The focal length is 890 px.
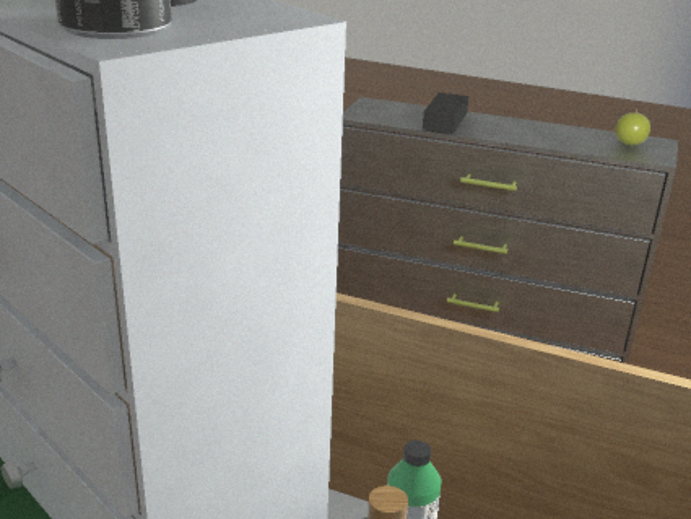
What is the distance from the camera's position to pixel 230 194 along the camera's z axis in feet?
2.074

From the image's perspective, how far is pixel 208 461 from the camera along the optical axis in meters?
0.716

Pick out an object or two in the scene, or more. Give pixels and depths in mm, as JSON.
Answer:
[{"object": "bottle", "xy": [420, 495], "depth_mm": 961}]

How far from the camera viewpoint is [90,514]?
2.502ft

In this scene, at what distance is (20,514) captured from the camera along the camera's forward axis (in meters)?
1.029

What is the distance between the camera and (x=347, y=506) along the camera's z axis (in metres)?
1.084

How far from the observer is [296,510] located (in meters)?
0.821
